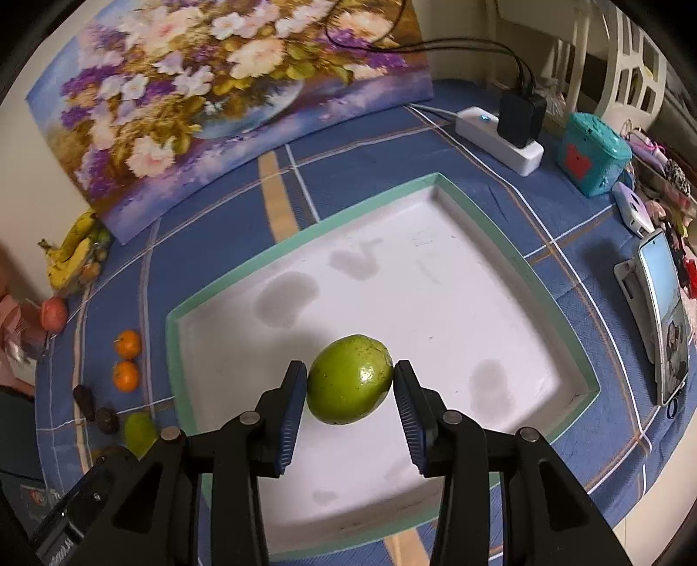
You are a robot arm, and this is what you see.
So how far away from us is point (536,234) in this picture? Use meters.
It's roughly 0.200 meters from the lens.
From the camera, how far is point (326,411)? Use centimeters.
Depth: 10.9 centimeters.
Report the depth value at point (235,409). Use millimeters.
The camera is 192 millimeters from point (235,409).
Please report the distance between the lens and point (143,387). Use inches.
The camera is 8.7 inches from point (143,387).
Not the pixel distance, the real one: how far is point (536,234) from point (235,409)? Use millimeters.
About 309 millimeters, straight-line.
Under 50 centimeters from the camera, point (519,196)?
yes
